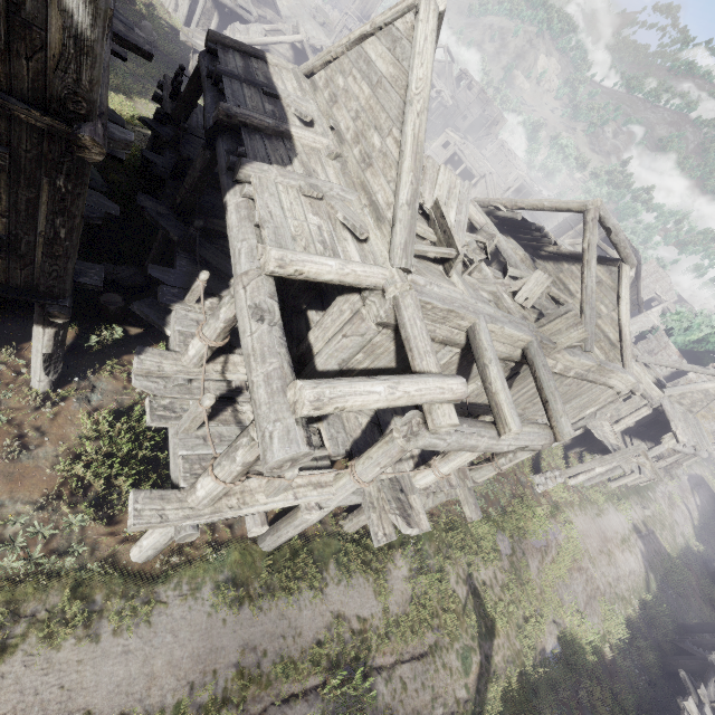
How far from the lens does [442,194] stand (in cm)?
920

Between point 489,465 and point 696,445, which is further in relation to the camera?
point 696,445

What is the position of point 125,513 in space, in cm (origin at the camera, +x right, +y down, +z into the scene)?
(-433, 291, 668)

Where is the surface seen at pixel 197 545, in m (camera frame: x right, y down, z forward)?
(-3.18, 3.73, 7.09)

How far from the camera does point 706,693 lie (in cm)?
1266

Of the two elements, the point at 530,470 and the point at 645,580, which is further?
the point at 645,580

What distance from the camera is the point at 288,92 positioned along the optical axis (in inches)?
357

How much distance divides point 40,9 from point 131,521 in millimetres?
5224

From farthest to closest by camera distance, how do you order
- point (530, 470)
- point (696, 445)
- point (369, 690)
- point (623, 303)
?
point (696, 445), point (530, 470), point (623, 303), point (369, 690)

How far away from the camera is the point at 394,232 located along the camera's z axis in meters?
6.30

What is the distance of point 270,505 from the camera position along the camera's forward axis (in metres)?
5.61

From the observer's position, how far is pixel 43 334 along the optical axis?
18.9 ft

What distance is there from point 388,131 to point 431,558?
10.9 meters

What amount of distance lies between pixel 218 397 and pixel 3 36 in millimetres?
4864

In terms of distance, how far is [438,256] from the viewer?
7695 millimetres

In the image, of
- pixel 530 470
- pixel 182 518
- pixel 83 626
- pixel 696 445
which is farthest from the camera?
pixel 696 445

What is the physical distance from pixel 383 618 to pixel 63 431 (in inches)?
314

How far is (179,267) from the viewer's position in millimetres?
7566

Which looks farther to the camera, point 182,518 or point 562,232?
point 562,232

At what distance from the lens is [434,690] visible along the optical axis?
8266 millimetres

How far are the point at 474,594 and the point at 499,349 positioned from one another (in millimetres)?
7590

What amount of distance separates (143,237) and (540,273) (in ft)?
37.3

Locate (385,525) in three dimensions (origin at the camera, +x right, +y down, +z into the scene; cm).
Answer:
(54, 316, 671)
